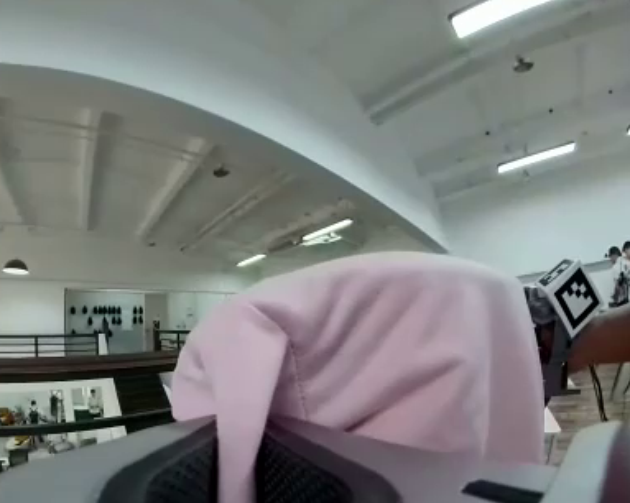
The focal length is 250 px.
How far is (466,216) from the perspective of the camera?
5102 mm

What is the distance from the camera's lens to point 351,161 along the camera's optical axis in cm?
241.1

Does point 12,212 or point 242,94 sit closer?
point 242,94

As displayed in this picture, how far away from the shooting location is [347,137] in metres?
2.562

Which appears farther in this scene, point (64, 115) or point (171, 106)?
point (64, 115)

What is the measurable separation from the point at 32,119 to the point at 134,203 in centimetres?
281.8

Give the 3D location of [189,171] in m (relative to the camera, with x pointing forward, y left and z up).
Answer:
(3.781, 2.005, 1.414)

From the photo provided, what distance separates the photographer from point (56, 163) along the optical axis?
102.79 inches

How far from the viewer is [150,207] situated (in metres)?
4.673

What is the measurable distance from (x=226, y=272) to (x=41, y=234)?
199.88 inches

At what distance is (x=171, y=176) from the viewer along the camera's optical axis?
395.8cm

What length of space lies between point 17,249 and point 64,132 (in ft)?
12.780

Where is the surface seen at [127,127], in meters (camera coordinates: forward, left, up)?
(2.678, 2.419, 1.858)

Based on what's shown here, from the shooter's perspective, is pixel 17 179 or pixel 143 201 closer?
pixel 17 179

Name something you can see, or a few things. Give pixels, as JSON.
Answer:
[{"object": "pink garment", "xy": [372, 360]}]

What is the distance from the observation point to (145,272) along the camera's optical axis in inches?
220.75

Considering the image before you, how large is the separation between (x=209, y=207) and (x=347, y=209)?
3002 mm

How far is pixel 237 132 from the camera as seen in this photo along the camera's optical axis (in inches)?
55.85
